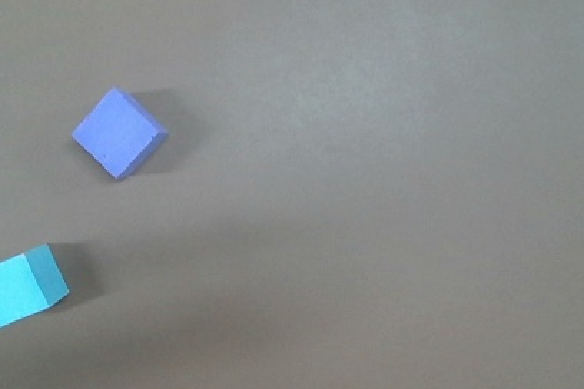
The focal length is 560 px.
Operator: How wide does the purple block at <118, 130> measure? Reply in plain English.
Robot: About 2.6 inches across.
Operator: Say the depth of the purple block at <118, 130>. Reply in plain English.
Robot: It's roughly 20.3 inches from the lens.
